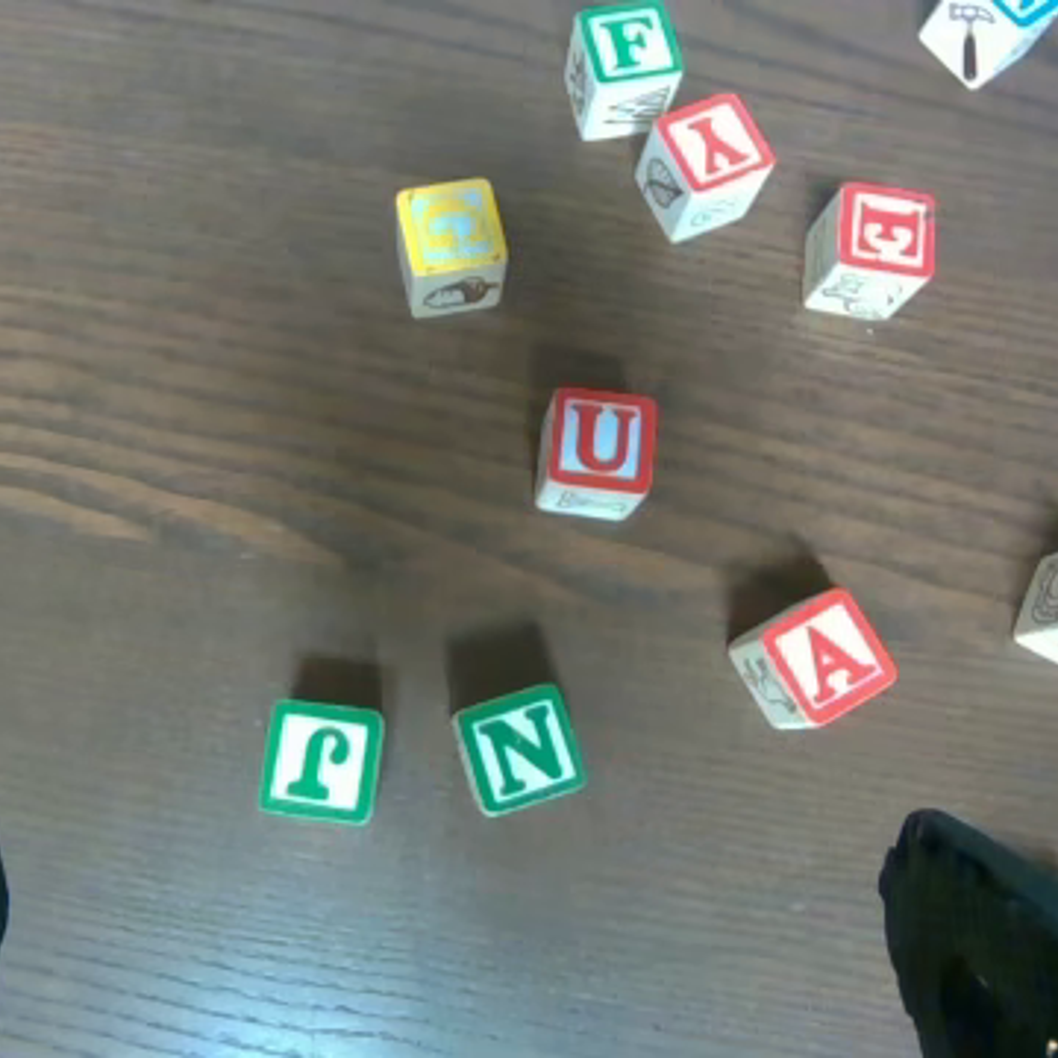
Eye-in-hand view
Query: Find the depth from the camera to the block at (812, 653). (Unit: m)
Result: Along the camera's viewing axis, the block at (812, 653) is 0.265 m out.
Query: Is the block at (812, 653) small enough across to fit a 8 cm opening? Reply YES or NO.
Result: YES
